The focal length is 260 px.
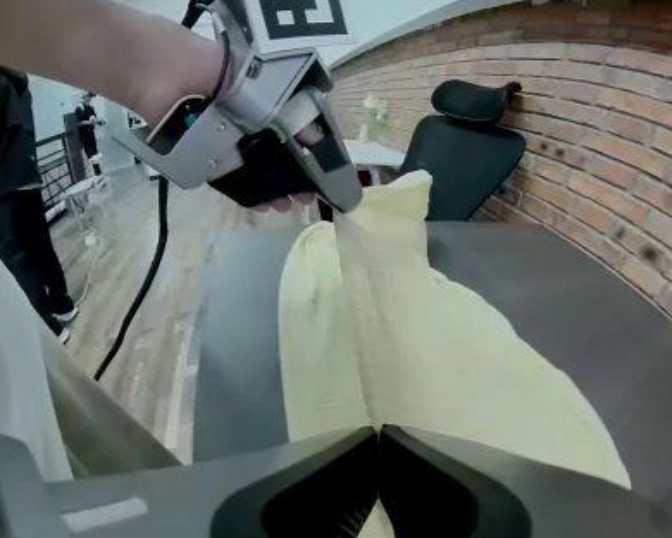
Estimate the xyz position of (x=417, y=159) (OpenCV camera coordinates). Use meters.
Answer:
(0.301, -0.427, 0.939)

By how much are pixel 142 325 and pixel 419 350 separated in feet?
5.222

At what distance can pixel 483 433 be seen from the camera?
155 mm

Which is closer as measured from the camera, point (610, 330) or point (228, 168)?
point (228, 168)

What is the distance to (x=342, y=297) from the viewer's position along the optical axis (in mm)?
291

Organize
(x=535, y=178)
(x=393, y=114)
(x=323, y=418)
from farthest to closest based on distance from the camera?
1. (x=393, y=114)
2. (x=535, y=178)
3. (x=323, y=418)

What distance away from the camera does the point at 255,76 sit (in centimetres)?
12.5

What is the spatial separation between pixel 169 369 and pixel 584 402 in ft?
4.523

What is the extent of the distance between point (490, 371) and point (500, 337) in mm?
54

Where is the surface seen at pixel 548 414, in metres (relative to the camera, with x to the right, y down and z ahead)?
(0.183, 0.125, 0.158)

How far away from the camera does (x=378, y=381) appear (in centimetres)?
20.1

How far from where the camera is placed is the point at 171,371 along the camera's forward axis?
41.30 inches

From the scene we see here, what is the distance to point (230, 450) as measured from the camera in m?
0.159

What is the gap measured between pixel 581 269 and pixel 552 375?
15.09 inches

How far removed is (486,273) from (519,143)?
479 millimetres

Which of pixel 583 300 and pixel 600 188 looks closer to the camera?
pixel 583 300

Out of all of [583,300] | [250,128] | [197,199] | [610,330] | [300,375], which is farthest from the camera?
[197,199]

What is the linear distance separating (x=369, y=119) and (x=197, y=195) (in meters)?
2.400

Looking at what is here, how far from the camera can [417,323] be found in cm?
25.6

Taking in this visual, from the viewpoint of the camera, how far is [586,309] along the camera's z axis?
0.296m

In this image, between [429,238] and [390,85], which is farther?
[390,85]

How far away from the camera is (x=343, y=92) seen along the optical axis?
2.511m

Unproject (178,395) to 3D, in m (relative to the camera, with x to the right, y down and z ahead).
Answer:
(-0.672, 0.500, 0.948)
